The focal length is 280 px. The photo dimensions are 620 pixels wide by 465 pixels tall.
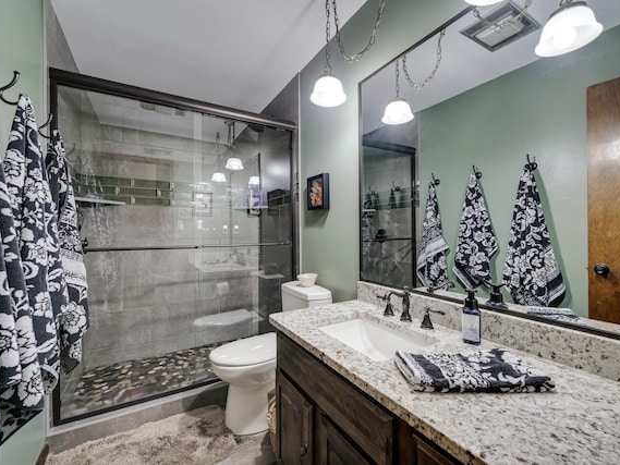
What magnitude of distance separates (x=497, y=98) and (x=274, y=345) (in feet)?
5.66

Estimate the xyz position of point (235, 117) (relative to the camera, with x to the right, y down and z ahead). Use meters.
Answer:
(-0.59, -0.92, 2.24)

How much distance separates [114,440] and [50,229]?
4.65ft

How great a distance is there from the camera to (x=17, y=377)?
2.31 ft

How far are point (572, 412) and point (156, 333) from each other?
289 cm

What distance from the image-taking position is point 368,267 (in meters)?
1.63

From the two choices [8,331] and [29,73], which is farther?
[29,73]

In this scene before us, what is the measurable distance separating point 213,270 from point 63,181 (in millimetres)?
1372

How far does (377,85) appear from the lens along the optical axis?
1535 mm

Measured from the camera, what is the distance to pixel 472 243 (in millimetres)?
1076

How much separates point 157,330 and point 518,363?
9.13 ft

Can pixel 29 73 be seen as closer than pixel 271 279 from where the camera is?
Yes

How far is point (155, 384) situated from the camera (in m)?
2.14

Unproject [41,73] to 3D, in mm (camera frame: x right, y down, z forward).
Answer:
(-1466, -872, 1577)

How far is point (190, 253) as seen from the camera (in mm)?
2584

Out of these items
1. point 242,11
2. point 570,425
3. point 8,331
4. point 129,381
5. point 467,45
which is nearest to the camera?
point 570,425

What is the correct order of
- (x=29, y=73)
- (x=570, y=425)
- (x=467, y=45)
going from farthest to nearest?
(x=29, y=73), (x=467, y=45), (x=570, y=425)

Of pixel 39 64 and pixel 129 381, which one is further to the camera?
pixel 129 381

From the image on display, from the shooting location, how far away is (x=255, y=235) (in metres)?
2.63

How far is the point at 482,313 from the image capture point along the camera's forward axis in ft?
3.29

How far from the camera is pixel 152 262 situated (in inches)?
104

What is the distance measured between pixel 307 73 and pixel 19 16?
5.23 ft

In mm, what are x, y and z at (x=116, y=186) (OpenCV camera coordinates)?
(-1605, -379, 2368)
